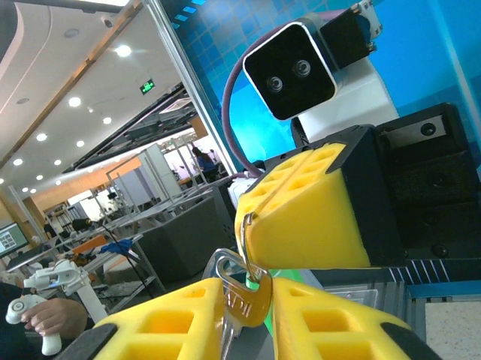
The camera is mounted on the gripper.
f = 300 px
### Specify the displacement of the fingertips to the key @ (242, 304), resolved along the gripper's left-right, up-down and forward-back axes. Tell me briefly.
You'd move 0.0 inches left, 0.4 inches down and 0.1 inches forward.

